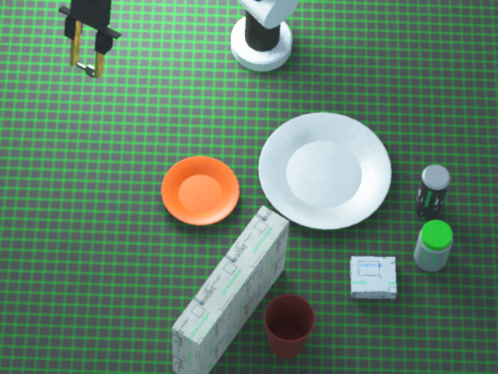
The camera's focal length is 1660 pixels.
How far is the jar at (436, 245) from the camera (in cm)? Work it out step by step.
True size: about 5.9 cm
Opposite edges: (418, 240), (449, 250)
Apparent size = sqrt((449 - 418)^2 + (250 - 240)^2) = 33 px
Depth = focal length * true size / apparent size = 1660 * 5.9 / 33 = 296.8 cm
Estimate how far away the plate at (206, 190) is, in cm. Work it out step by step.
True size: about 14.5 cm
Opposite edges: (162, 190), (238, 190)
Apparent size = 238 - 162 = 76 px
Depth = focal length * true size / apparent size = 1660 * 14.5 / 76 = 316.7 cm
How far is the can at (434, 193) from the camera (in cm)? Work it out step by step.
True size: about 5.0 cm
Opposite edges: (419, 189), (445, 196)
Apparent size = sqrt((445 - 419)^2 + (196 - 189)^2) = 27 px
Depth = focal length * true size / apparent size = 1660 * 5.0 / 27 = 307.4 cm
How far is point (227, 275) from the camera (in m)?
2.879
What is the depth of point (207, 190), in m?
3.175
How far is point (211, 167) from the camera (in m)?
3.190
